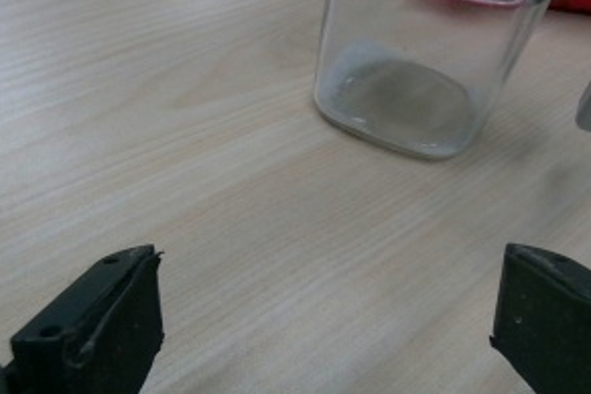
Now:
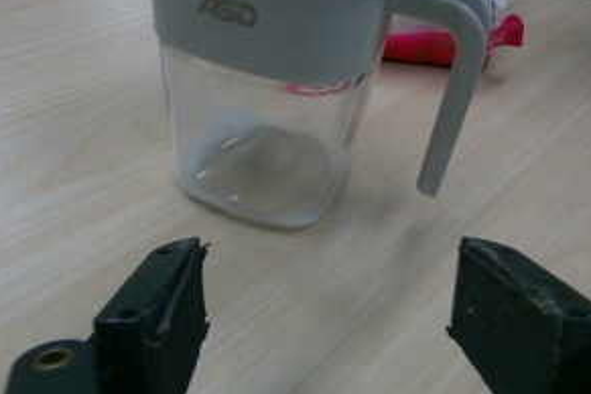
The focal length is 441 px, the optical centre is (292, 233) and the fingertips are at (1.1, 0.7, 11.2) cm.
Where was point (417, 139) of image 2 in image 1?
[556, 82]
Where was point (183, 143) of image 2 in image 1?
[327, 64]
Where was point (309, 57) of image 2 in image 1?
out of view
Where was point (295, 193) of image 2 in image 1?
[435, 125]
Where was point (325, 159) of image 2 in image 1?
[464, 95]
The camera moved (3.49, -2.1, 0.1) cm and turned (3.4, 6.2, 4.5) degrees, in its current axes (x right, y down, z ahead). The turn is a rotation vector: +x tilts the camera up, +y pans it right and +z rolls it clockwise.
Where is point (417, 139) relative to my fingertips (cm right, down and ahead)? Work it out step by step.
Same point in image 1: (556, 82)
Lens distortion: small
With the camera's turn undone = (556, 82) rotated by (-3.4, -6.2, -4.5) degrees = (480, 101)
Parallax in x = 480 − 417 = 63 px
Pixels from centre = 480 − 292 = 188 px
Depth = (focal length × move right − pixels from centre × move ahead) ÷ parallax = (441 × 3.49 − 188 × 0.1) ÷ 63 = (1539.09 − 18.8) ÷ 63 = 1520.29 ÷ 63 = 24.1 cm
Right of the camera = (x − centre x) × depth ÷ focal length = (417 − 292) × 24.1 ÷ 441 = 6.8 cm
Down from the camera = (y − centre y) × depth ÷ focal length = (139 − 233) × 24.1 ÷ 441 = -5.1 cm
Offset = (right, down, depth) − fingertips = (6.8, -5.1, 24.1) − (1.1, 0.7, 11.2) = (5.7, -5.8, 12.9) cm
Between the fingers? no
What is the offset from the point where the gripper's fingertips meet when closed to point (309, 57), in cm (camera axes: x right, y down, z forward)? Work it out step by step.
Same point in image 1: out of view, so can't triangulate
Depth by eye ≈ 13.8 cm
Right of the camera = (x − centre x) × depth ÷ focal length = (309 − 292) × 13.8 ÷ 441 = 0.5 cm
Down from the camera = (y − centre y) × depth ÷ focal length = (57 − 233) × 13.8 ÷ 441 = -5.5 cm
Offset = (right, down, depth) − fingertips = (0.5, -5.5, 13.8) − (1.1, 0.7, 11.2) = (-0.6, -6.2, 2.6) cm
Between the fingers? no
